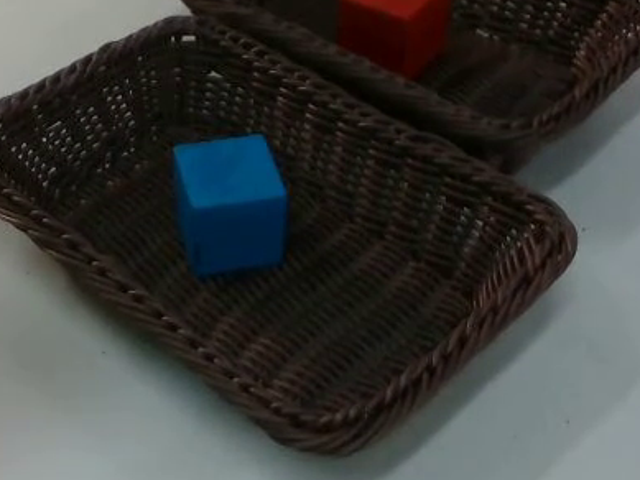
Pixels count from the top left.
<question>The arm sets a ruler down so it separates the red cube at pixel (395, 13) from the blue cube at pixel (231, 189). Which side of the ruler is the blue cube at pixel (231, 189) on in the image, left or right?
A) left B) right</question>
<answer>A)</answer>
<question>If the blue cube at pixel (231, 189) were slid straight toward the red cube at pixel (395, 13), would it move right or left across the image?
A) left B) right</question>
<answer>B)</answer>
